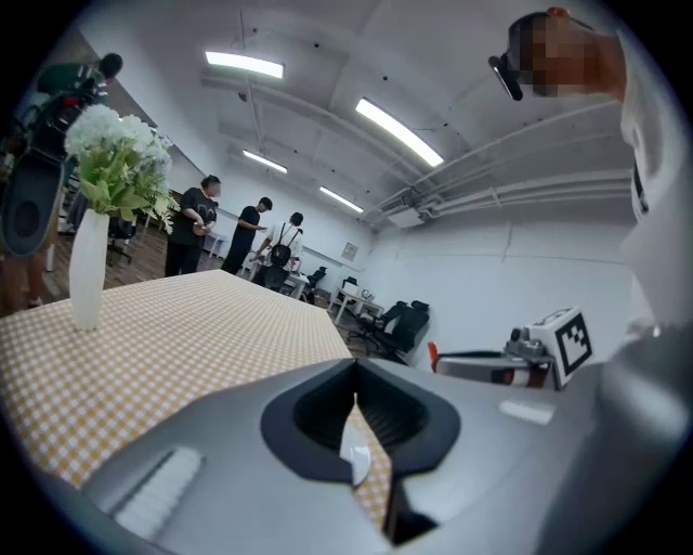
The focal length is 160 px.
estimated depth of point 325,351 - 56.0 centimeters.
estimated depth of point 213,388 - 20.5 centimeters.
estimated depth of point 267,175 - 431.3 centimeters.
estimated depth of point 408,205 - 315.6 centimeters.
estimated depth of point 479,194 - 177.6 centimeters.
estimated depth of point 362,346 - 283.6 centimeters.
